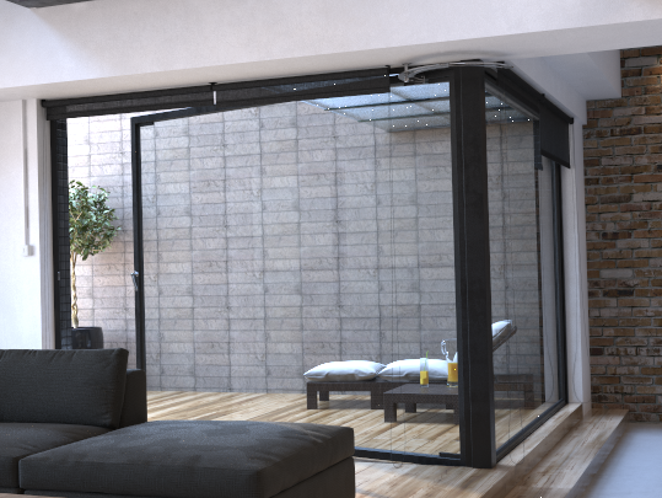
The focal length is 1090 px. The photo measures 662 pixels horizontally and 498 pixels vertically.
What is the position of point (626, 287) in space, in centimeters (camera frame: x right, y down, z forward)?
(222, 28, 823)

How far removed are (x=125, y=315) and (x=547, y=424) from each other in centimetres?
433

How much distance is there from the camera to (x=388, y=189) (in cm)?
585

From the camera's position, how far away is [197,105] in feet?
19.7

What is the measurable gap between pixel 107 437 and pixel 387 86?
7.69 feet

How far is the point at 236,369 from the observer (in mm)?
6526

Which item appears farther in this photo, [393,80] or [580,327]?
[580,327]

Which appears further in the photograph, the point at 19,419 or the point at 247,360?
the point at 247,360

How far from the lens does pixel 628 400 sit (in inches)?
324

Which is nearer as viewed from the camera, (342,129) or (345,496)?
(345,496)

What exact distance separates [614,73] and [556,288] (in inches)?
62.7

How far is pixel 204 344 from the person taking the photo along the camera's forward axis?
21.9ft

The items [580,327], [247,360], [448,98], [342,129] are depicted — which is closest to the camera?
[448,98]

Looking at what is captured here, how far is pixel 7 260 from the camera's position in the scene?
6.35 m

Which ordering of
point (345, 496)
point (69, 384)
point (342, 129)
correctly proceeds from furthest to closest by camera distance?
point (342, 129), point (69, 384), point (345, 496)

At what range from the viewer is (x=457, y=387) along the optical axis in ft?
18.4

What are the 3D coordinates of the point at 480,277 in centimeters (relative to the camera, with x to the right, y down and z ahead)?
(75, 14, 548)

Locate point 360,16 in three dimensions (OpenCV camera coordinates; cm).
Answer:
(14, -110, 518)

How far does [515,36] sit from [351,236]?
5.07 feet

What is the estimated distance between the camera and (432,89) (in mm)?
5677

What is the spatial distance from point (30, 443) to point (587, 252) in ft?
17.0

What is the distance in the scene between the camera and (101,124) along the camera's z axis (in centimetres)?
984

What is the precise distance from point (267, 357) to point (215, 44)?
191 cm
